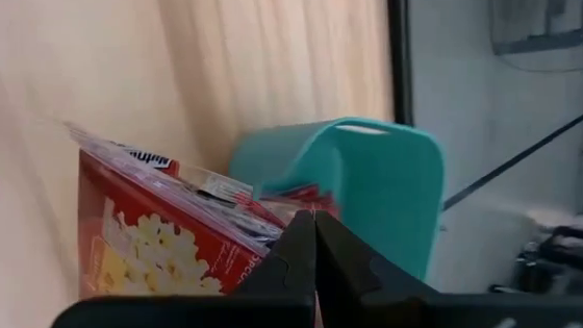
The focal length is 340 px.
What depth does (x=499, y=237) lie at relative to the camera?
115.96 inches

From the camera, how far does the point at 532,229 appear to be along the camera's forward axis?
3453mm

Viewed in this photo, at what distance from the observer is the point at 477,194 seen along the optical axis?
8.330 feet

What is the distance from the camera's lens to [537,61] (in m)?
2.871

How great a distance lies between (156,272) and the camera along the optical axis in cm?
13.9

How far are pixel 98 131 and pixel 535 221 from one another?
4.237 m

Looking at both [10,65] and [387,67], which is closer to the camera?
[10,65]

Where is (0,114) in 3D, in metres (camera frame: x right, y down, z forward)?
(-0.183, -0.031, 0.206)

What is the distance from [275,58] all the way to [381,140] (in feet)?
0.425

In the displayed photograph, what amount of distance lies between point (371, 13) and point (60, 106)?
33.6 centimetres

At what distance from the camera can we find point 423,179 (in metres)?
0.323

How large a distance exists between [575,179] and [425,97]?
3.532 metres

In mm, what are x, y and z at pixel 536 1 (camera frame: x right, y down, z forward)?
(1873, -1241, 2591)

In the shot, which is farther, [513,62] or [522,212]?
[522,212]

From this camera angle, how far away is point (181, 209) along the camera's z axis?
131mm

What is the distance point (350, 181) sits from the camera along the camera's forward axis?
1.304ft

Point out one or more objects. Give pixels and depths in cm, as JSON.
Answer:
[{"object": "basket", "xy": [375, 190], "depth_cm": 37.2}]

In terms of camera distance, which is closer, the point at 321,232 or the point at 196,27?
the point at 321,232
